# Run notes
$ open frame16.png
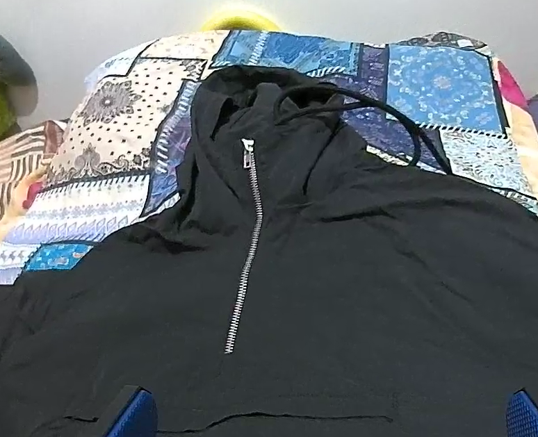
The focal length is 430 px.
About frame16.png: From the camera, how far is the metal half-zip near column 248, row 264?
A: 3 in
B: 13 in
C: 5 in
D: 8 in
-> B
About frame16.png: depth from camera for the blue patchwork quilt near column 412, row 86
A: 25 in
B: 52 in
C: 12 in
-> A
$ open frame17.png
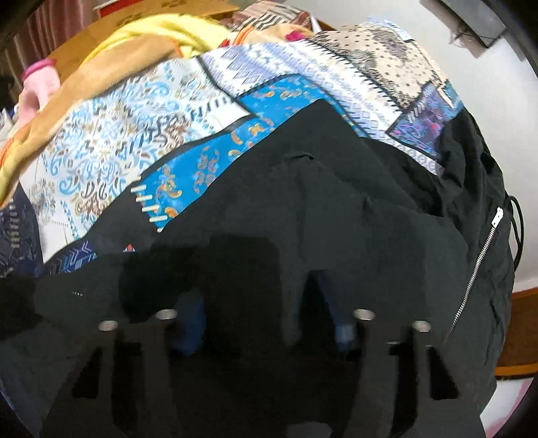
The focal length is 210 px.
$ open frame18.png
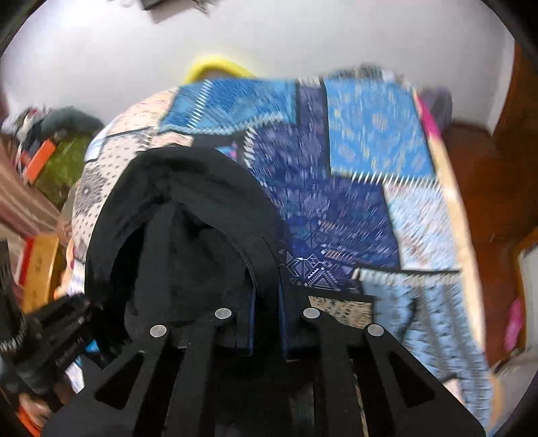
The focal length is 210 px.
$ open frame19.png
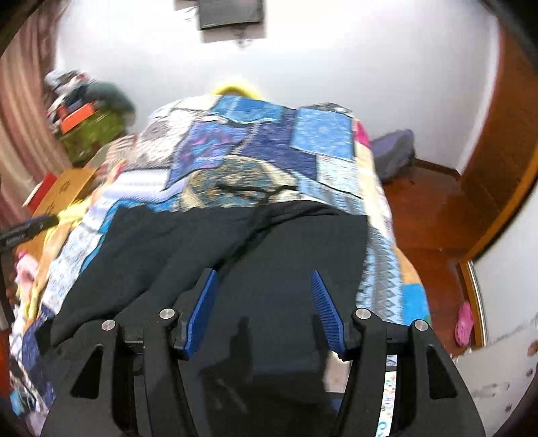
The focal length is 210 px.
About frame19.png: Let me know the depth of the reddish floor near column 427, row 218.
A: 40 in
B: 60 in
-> A
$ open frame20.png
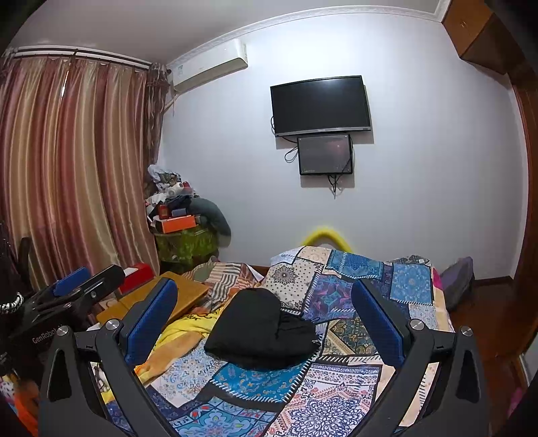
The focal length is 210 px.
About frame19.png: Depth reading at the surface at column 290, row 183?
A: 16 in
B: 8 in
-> A
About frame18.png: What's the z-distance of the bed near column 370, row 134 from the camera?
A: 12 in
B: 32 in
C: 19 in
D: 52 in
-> A
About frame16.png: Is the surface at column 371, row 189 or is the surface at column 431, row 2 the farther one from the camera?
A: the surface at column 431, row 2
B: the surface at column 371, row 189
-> A
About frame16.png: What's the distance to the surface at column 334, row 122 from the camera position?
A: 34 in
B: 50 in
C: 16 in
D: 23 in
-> C
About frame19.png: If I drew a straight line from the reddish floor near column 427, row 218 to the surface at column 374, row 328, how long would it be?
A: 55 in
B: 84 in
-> A
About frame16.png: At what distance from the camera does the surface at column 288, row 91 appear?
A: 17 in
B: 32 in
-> A
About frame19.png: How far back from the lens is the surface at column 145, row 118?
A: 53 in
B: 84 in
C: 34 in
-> A
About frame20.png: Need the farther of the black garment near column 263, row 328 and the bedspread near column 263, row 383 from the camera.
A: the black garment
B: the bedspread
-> A
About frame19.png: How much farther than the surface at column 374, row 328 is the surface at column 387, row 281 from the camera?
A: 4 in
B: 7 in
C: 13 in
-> B
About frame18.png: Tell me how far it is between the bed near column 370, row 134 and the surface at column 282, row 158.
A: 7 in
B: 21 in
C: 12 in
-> A
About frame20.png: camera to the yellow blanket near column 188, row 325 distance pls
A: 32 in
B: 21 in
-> B
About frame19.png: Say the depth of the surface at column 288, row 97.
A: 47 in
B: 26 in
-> A
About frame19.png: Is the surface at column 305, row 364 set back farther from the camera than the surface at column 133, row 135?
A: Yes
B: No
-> B
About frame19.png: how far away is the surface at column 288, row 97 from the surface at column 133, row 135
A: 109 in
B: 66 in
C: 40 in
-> C
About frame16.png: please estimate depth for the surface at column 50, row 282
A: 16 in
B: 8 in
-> A
